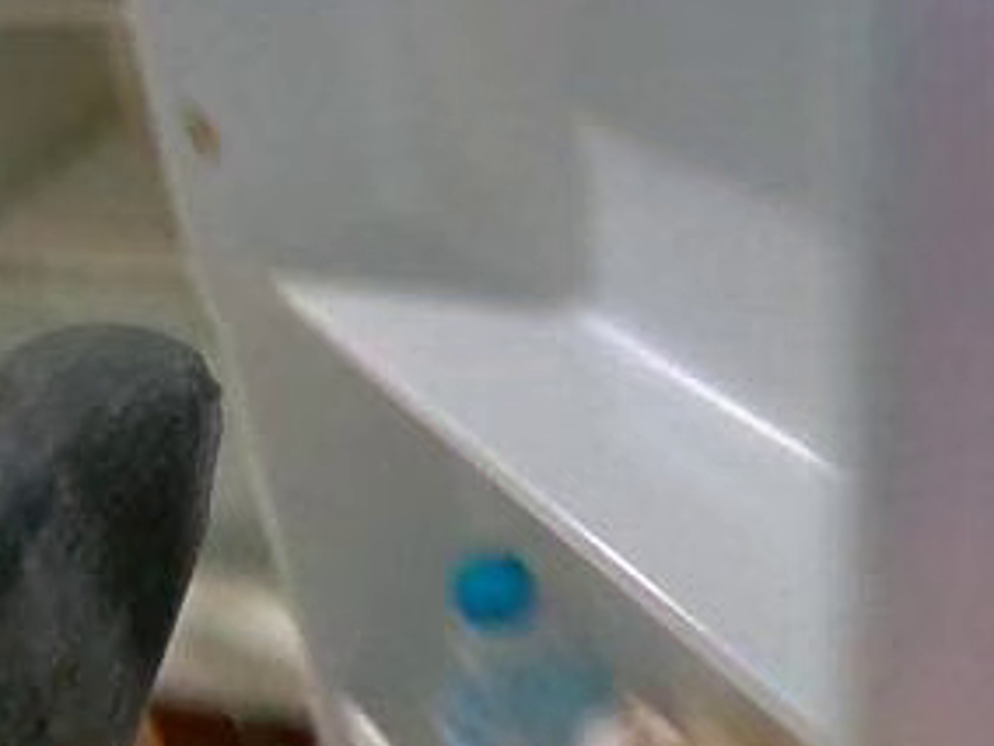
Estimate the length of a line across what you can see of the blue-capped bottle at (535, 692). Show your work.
Actual size ~ 6.6 cm
Opposite edges: (446, 687), (607, 697)
Apparent size = sqrt((607 - 446)**2 + (697 - 687)**2) = 161 px
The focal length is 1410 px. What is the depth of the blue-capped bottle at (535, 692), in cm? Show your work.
Depth = focal length * actual size / apparent size = 1410 * 6.6 / 161 = 57.8 cm
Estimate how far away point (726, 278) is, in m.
0.40
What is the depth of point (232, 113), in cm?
49.7
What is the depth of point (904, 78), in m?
0.20
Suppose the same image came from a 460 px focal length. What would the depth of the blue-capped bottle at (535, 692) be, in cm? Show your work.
Depth = focal length * actual size / apparent size = 460 * 6.6 / 161 = 18.9 cm
